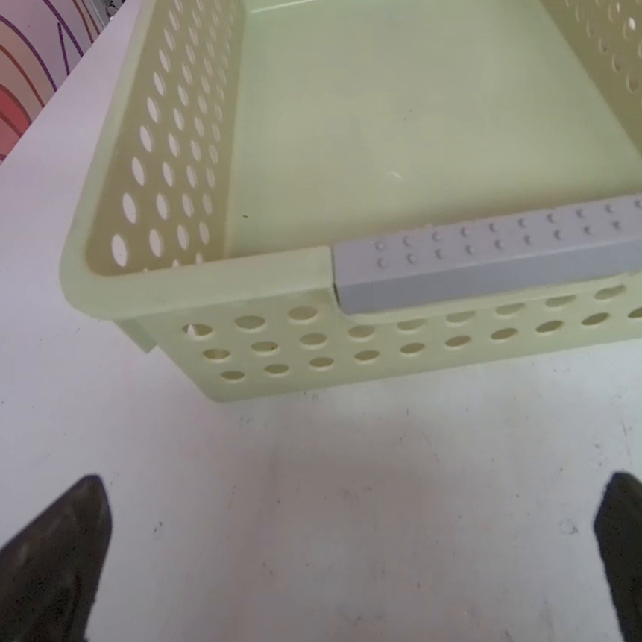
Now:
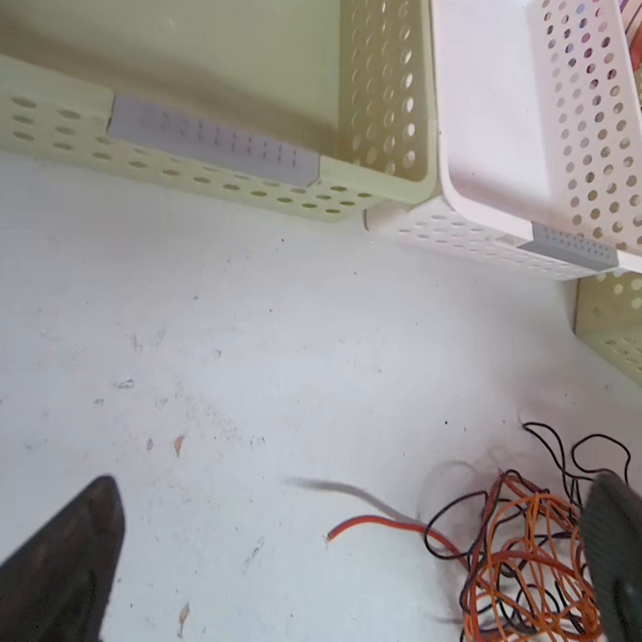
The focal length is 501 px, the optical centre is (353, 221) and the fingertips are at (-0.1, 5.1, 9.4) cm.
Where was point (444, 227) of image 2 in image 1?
out of view
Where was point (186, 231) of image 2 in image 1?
[509, 418]
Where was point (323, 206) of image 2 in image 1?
out of view
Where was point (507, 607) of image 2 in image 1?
out of view
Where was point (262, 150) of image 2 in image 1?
[578, 225]
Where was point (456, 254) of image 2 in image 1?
out of view
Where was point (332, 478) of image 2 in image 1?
out of view
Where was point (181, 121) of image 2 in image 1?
[432, 239]
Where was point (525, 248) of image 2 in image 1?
out of view
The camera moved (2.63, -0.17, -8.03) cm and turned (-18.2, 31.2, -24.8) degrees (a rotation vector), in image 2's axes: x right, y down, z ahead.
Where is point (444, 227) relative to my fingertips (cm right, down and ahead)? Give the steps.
Match in image 1: out of view, so can't triangulate
Estimated depth ≈ 28.5 cm
Right of the camera = (x − centre x) × depth ÷ focal length = (444 − 353) × 28.5 ÷ 501 = 5.2 cm
Down from the camera = (y − centre y) × depth ÷ focal length = (227 − 221) × 28.5 ÷ 501 = 0.3 cm
From the fingertips = (right, down, depth) − fingertips = (5.2, 0.3, 28.5) − (-0.1, 5.1, 9.4) = (5.3, -4.8, 19.1) cm
Between the fingers? no
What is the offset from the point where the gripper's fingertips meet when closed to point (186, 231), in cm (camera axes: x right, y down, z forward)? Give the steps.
Match in image 1: (509, 418)
Lens distortion: small, but non-square pixels can throw off triangulation
Estimated depth ≈ 25.5 cm
Right of the camera = (x − centre x) × depth ÷ focal length = (186 − 353) × 25.5 ÷ 501 = -8.5 cm
Down from the camera = (y − centre y) × depth ÷ focal length = (231 − 221) × 25.5 ÷ 501 = 0.5 cm
From the fingertips = (right, down, depth) − fingertips = (-8.5, 0.5, 25.5) − (-0.1, 5.1, 9.4) = (-8.4, -4.6, 16.1) cm
Between the fingers? no
